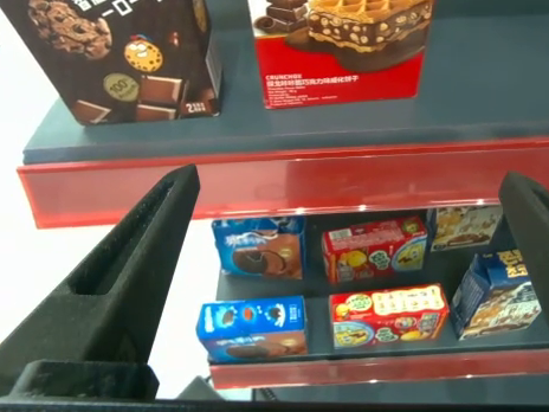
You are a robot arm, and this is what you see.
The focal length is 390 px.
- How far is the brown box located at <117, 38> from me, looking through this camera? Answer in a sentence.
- The camera sees the brown box located at <117, 38> at a depth of 0.245 m.
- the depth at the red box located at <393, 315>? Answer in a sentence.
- The red box located at <393, 315> has a depth from the camera of 0.510 m.
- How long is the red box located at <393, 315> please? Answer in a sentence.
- Based on the photo, the length of the red box located at <393, 315> is estimated at 0.155 m.
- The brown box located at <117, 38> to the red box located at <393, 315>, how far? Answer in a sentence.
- From the brown box located at <117, 38> to the red box located at <393, 315> it is 0.431 m.
